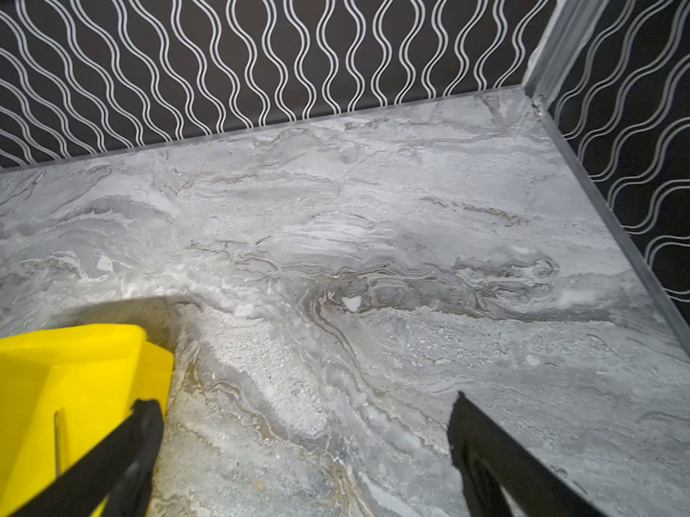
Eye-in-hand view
Prompt: Please compute the straight-line distance between the point at (x=530, y=397) and the point at (x=70, y=494). [inches] Tell me briefly.
Response: About 12.9 inches apart.

Prompt: Which has the larger distance to the camera, the point at (x=417, y=435) or the point at (x=654, y=67)? Answer in a sentence.
Response: It would be the point at (x=654, y=67).

Prompt: Compare the depth of the point at (x=70, y=494) and the point at (x=530, y=397). Which is farther? Answer in a sentence.
Response: The farther one is the point at (x=530, y=397).

Prompt: Could you estimate how far the point at (x=298, y=218) is from the camera? [inches] Tell me briefly.
Response: Estimated at 15.7 inches.

Prompt: Say the depth of the point at (x=347, y=57). [inches] Tell me briefly.
Response: 17.7 inches.

Prompt: Find the depth of the point at (x=546, y=318). [inches] Answer in a sentence.
Response: The camera is 12.6 inches from the point at (x=546, y=318).

Prompt: Between the point at (x=654, y=67) and the point at (x=298, y=218), what's the distance? [inches] Tell me briefly.
Response: 16.8 inches or so.

Prompt: how far away is the point at (x=347, y=57) from the point at (x=417, y=435)
[inches] Tell me briefly.
Response: Just about 18.9 inches.

